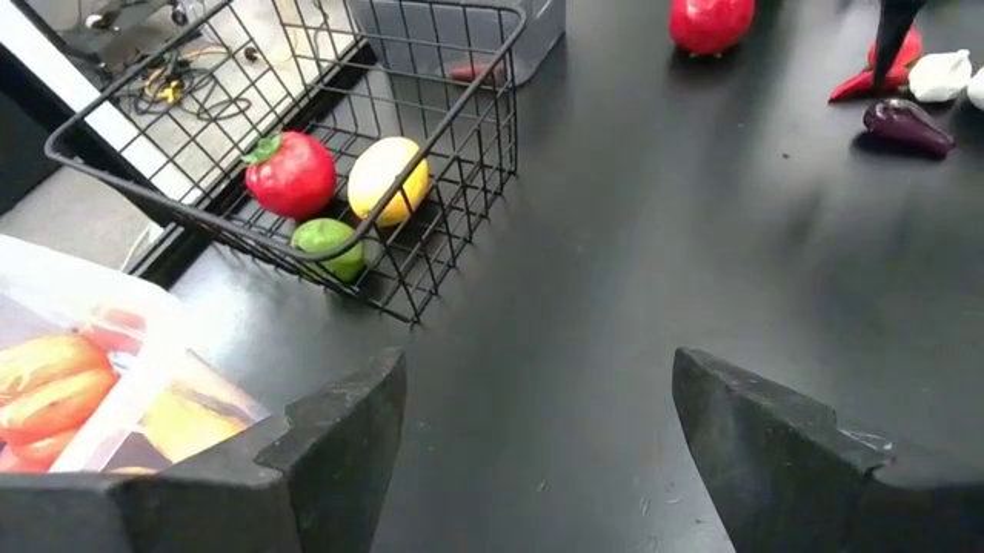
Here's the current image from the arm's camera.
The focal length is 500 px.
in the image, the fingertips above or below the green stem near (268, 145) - below
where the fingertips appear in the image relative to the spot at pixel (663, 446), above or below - above
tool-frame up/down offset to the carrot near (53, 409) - down by 10.2 cm
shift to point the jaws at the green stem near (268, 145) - left by 19.3 cm, up by 2.2 cm
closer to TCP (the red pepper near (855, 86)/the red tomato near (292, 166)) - the red tomato
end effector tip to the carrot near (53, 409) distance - 30.1 cm
